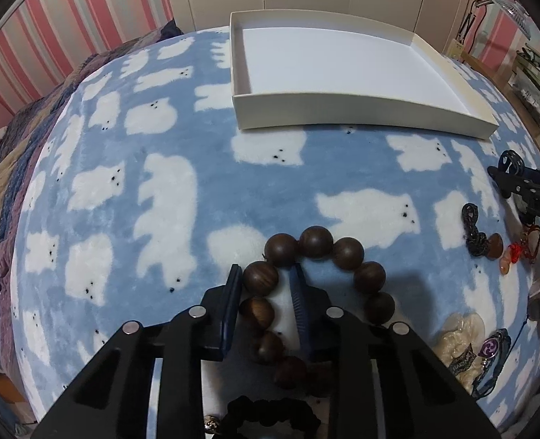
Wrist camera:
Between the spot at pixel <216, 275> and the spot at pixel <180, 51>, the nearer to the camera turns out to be the spot at pixel <216, 275>.
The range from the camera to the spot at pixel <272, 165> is 6.0in.
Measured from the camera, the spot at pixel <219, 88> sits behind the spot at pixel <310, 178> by 1.4in.
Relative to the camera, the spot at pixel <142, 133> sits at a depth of 6.4in.
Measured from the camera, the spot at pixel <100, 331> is 4.1in away.
